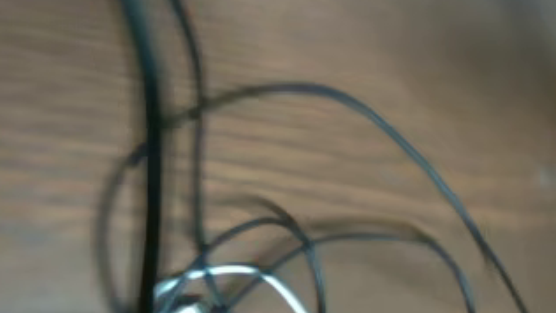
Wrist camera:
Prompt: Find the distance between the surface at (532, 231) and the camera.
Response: 17.9 inches.

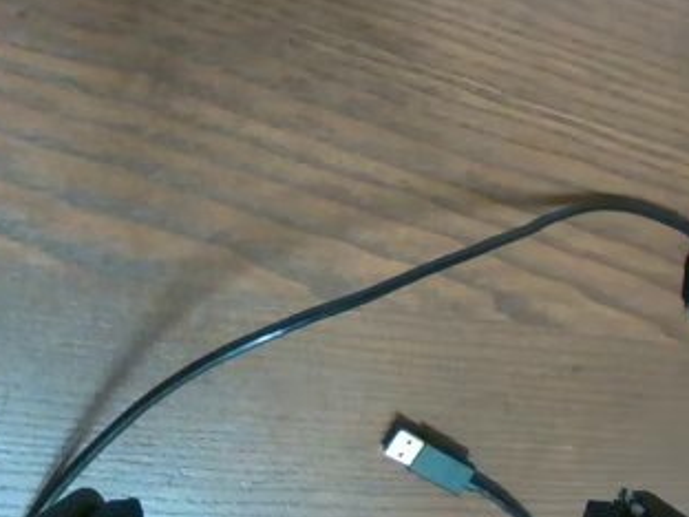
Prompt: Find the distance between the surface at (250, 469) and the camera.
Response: 10.6 inches.

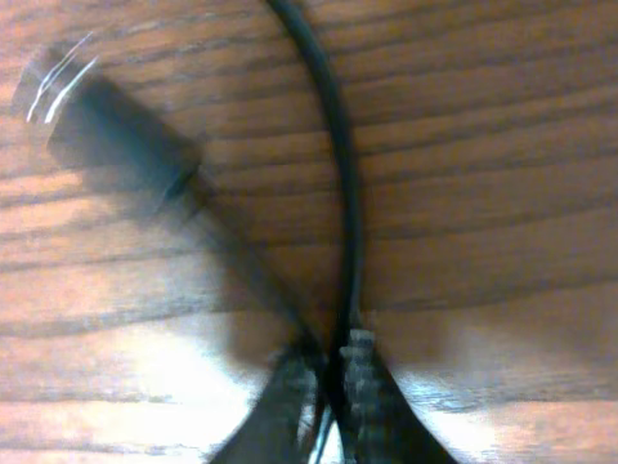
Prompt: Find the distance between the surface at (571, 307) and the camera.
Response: 3.5 inches.

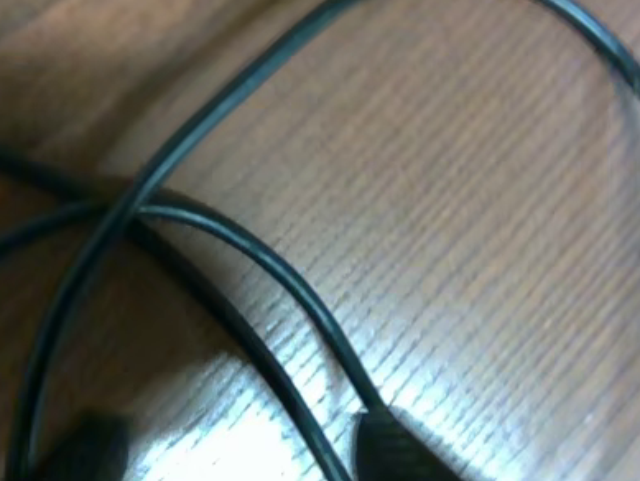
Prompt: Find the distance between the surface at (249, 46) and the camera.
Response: 4.6 inches.

